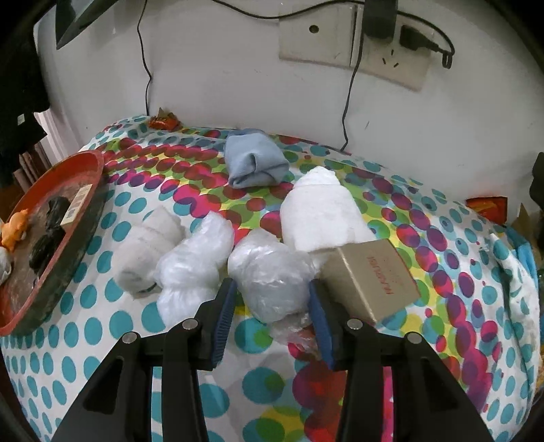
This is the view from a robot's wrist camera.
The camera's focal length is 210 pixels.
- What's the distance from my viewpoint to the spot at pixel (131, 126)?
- 29.7 cm
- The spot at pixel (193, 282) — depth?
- 11.0 cm
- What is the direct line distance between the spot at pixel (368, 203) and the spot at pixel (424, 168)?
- 11.7 cm
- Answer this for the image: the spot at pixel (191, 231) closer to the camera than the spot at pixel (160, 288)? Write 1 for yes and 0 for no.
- 0
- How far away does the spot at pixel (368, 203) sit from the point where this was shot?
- 19.6 cm
